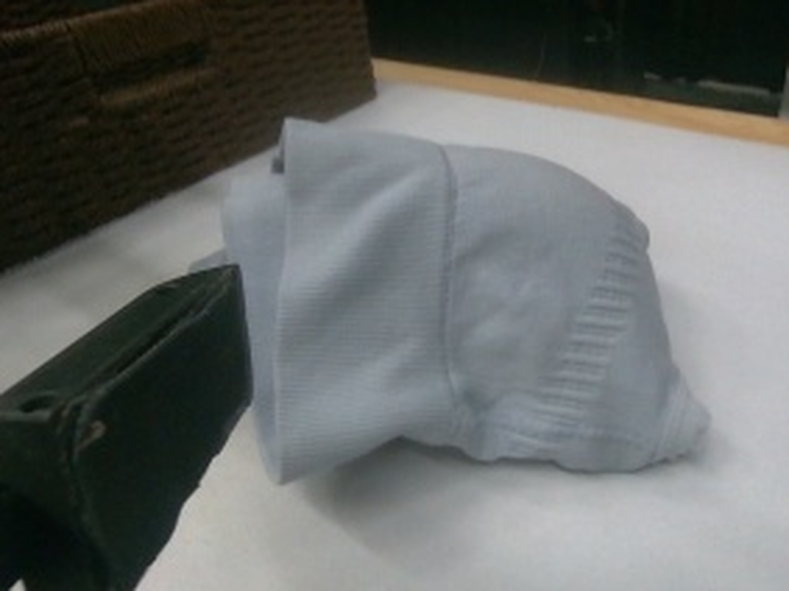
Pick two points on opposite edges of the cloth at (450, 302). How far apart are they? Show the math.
True size ≈ 10.2 cm
Edges: (446, 145), (454, 446)
Size in the image = sqrt((454 - 446)^2 + (446 - 145)^2) = 301 px
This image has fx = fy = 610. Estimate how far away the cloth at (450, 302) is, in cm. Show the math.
Distance from the camera = focal length * true size / size in the image = 610 * 10.2 / 301 = 20.7 cm
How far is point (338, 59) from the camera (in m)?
0.497
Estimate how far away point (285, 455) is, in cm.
17.2
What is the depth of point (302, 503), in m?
0.210
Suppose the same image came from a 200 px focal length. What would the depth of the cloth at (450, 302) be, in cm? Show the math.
Distance from the camera = focal length * true size / size in the image = 200 * 10.2 / 301 = 6.8 cm
